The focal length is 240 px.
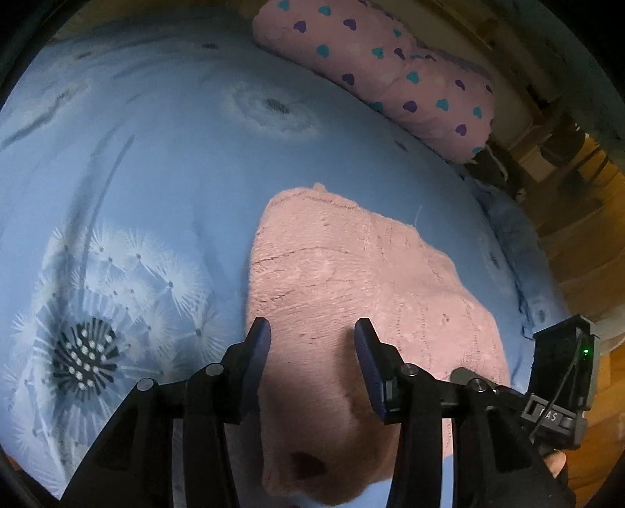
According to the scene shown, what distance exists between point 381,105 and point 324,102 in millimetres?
271

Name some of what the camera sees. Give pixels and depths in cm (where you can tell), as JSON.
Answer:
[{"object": "pink knitted garment", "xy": [352, 266]}, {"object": "blue dandelion-print sheet", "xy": [156, 156], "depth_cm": 17.0}]

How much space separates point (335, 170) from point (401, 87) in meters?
0.505

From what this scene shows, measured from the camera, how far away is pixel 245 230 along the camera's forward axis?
0.593 ft

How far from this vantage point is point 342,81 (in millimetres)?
564

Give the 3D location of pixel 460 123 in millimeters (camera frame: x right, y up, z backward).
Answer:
(460, 435, -549)

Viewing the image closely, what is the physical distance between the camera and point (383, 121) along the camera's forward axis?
59.5 centimetres

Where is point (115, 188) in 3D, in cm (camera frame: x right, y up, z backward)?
(-15.6, 5.8, -13.5)

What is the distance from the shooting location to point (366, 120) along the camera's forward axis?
51.3cm

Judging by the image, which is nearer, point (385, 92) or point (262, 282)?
point (262, 282)

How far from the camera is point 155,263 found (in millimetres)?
130

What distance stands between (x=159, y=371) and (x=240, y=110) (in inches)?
12.45

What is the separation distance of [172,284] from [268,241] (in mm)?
68

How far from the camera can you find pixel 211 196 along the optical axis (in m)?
0.180

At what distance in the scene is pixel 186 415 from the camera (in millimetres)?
54

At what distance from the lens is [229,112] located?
10.06 inches

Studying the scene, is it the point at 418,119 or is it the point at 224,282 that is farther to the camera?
the point at 418,119

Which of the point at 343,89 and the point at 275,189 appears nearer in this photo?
the point at 275,189
